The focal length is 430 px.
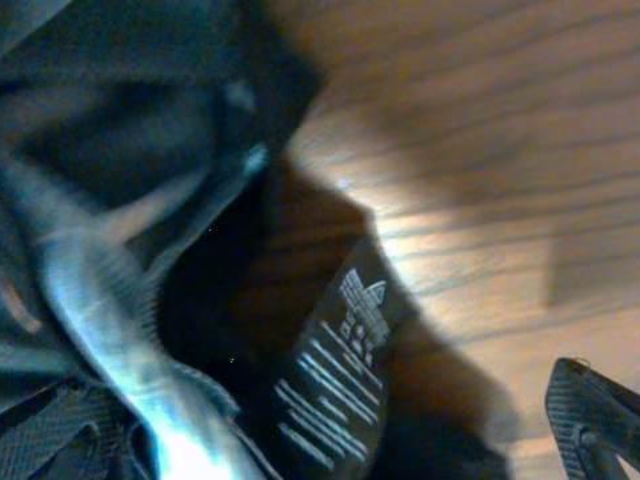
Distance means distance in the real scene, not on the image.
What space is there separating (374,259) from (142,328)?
5.4 cm

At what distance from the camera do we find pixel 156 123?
9.6 centimetres

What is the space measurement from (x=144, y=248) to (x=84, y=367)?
0.026 meters

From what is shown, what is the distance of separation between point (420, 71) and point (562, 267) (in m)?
0.059

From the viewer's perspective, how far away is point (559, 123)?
0.093 metres

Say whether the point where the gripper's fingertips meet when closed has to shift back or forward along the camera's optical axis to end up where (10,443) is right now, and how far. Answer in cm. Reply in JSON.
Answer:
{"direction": "back", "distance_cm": 2.9}

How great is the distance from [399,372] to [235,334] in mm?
47

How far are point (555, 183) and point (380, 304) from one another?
0.165 ft

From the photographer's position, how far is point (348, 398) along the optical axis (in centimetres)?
9.5

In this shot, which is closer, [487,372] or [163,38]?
[163,38]

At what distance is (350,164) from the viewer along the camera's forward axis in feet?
0.327

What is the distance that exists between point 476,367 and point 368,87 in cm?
8.0

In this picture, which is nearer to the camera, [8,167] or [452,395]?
[8,167]

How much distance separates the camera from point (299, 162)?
10.0 cm

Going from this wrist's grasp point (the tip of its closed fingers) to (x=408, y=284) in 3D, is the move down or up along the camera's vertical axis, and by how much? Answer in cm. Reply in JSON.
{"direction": "up", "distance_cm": 2.3}

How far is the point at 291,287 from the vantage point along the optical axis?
11.3 cm

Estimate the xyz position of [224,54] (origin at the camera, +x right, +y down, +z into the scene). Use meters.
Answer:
(-0.020, -0.039, 0.092)

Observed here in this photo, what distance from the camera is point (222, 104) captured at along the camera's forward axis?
96 millimetres

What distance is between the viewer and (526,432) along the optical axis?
12.6 centimetres

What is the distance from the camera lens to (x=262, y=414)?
0.277ft

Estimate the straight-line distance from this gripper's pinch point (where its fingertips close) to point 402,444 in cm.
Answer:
4.8

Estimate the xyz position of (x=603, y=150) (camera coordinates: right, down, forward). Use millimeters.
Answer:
(63, -20, 94)

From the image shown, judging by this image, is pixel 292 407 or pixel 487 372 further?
pixel 487 372

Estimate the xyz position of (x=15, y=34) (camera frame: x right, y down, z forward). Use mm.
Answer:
(-63, -43, 90)

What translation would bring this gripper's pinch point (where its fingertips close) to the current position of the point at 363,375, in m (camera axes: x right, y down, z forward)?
(0.008, -0.003, 0.004)
